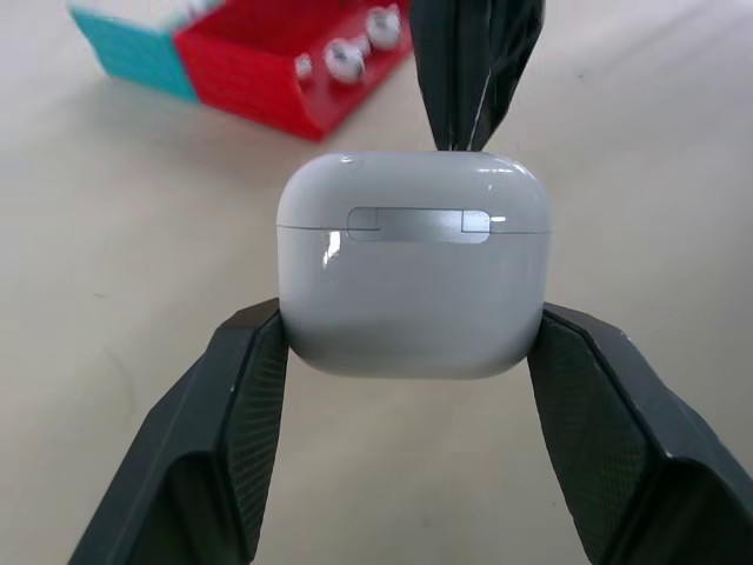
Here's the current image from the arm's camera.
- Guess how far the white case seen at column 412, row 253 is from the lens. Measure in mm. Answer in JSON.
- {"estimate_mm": 82}
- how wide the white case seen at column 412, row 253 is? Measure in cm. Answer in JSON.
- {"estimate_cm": 5}
